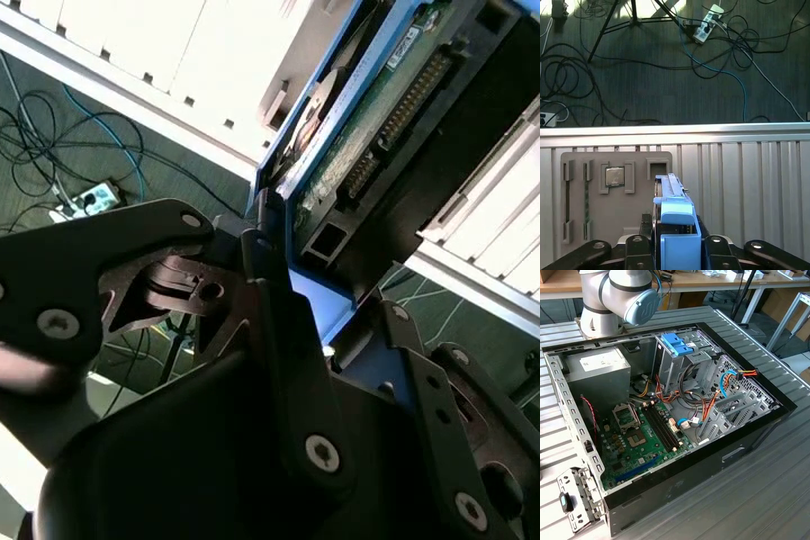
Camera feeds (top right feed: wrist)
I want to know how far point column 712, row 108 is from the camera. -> ~1.316 m
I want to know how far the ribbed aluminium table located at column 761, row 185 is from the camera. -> ~0.452 m
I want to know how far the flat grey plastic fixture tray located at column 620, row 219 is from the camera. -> ~0.405 m
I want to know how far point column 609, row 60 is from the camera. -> ~1.261 m
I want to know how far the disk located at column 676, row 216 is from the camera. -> ~0.121 m
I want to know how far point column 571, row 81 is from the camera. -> ~1.236 m
